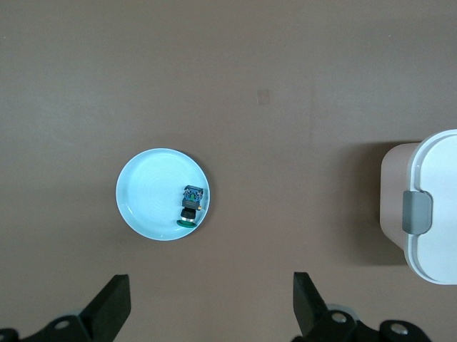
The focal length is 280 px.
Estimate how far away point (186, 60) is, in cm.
52.9
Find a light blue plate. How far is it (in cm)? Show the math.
Location: (153, 181)
Edges: (130, 226), (194, 162)
Size in pixels = √((194 − 130)² + (226 − 162)²) = 91 px
Actual size ≈ 18.4 cm
Distance = focal length × actual size ÷ size in pixels = 280 × 18.4 ÷ 91 = 56.6 cm
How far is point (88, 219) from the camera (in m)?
0.569
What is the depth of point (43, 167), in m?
0.558
